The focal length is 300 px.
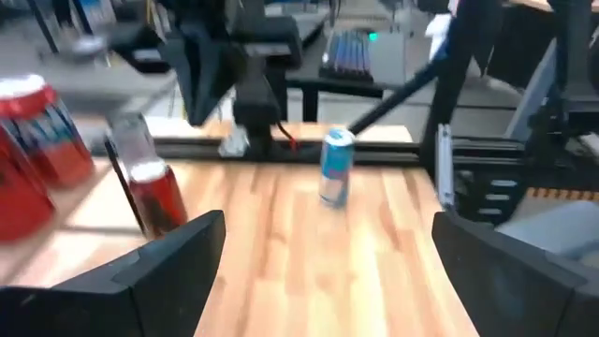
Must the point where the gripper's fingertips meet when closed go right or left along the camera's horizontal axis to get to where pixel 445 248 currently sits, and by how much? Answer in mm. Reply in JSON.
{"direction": "right", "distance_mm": 37}

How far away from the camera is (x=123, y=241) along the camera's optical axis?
0.49m

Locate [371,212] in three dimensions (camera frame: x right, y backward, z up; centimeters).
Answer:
(12.4, -54.5, -7.3)

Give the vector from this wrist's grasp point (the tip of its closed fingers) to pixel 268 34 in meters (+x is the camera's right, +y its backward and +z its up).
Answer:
(-0.041, -0.161, 0.142)

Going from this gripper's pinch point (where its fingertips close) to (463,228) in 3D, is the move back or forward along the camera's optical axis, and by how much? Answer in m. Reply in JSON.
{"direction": "back", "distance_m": 0.020}

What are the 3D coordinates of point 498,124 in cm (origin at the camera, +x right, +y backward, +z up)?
(165.7, -254.0, 40.0)

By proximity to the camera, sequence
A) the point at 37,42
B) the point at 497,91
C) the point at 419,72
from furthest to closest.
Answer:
the point at 37,42
the point at 497,91
the point at 419,72

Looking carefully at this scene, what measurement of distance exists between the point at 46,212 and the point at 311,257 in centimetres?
33.3

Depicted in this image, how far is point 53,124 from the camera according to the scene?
330 millimetres

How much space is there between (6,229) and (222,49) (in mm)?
273

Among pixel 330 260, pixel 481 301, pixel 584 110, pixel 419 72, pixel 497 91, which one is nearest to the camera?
pixel 481 301

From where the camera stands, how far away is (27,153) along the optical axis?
0.32m

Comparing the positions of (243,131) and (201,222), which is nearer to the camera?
(201,222)

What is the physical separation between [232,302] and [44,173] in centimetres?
27.2

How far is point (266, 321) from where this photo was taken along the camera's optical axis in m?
0.39

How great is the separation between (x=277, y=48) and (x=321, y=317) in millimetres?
328

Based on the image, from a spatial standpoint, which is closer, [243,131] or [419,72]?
[419,72]

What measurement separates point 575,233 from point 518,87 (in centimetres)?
290.2

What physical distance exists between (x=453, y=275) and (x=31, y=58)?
189.68 inches

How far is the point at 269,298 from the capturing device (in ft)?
1.36

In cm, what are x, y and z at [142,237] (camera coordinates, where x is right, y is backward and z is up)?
(-26.3, -49.6, -10.9)

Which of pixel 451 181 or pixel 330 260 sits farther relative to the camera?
pixel 451 181

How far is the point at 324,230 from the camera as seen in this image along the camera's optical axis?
510 mm

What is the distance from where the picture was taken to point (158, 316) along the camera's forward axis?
0.07m

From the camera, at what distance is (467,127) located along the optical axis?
2.52m

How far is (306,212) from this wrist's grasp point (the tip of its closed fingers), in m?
0.44

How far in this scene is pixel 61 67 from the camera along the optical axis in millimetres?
3302
